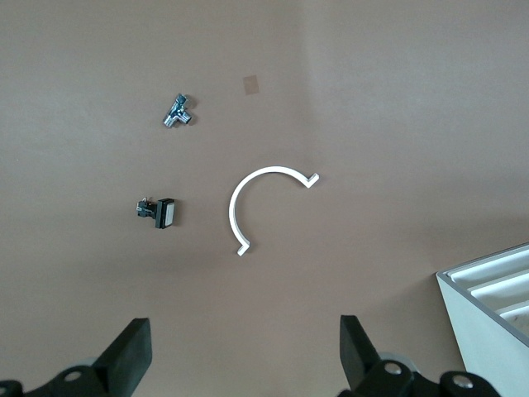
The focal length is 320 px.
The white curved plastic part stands 0.022 meters high.
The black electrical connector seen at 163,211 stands 0.030 meters high.
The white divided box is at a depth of 0.501 meters.
